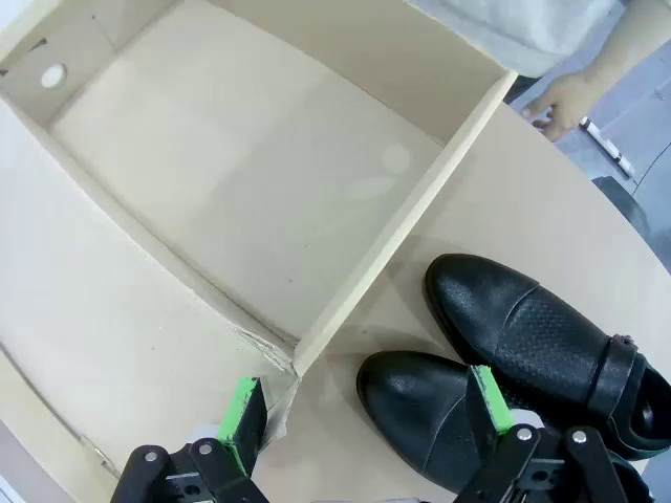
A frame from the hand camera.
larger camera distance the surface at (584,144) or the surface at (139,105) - the surface at (584,144)
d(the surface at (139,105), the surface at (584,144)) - 1717 mm
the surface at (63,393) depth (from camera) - 241 mm
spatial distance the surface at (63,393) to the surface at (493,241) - 380 mm
